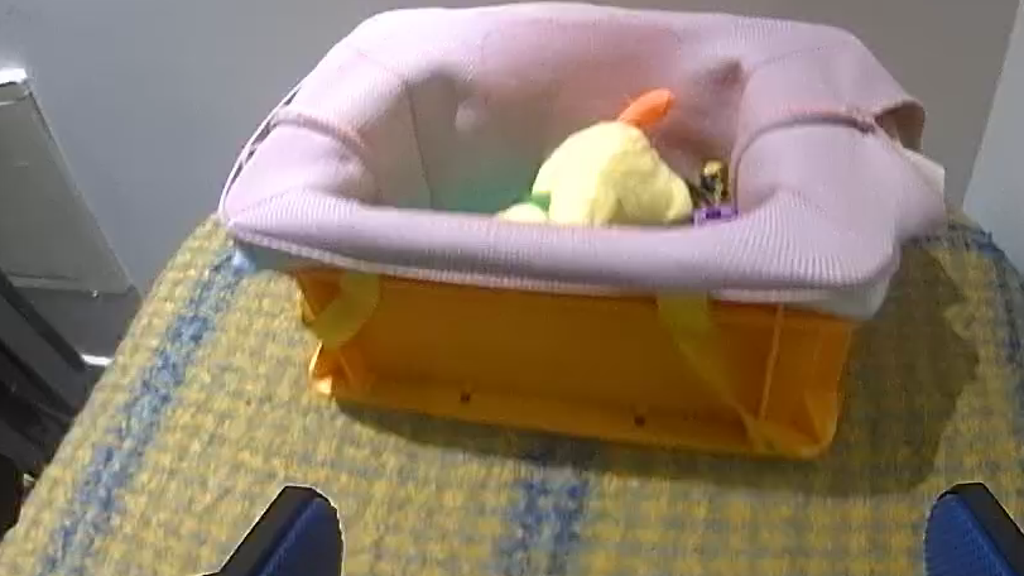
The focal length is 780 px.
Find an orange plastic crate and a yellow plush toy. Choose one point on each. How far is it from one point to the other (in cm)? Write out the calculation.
Orange plastic crate: at (583, 359), depth ≈ 35.0 cm
Yellow plush toy: at (609, 182), depth ≈ 34.5 cm
Gap in the image plane ≈ 8.0 cm
Depth gap = 35.0 - 34.5 = 0.5 cm
Distance = √(gap in the image plane² + depth gap²) = √(8.0² + 0.5²) = 8.0 cm
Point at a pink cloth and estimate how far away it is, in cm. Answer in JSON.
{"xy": [571, 252], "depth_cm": 28.0}
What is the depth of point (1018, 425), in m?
0.36
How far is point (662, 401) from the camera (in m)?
0.37
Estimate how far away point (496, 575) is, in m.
0.33
